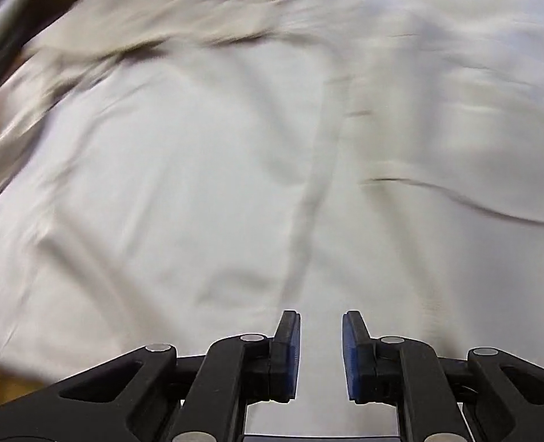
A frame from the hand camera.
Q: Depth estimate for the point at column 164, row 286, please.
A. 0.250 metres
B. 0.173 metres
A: A.
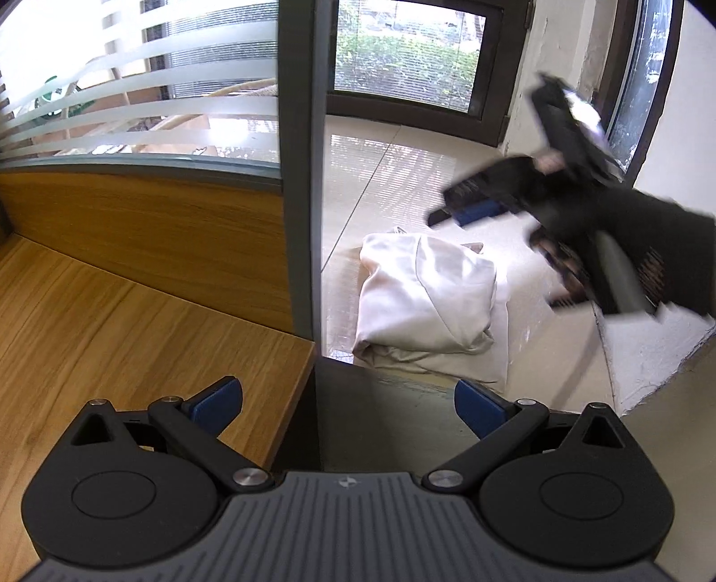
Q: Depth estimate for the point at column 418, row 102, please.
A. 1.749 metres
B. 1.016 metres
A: B.
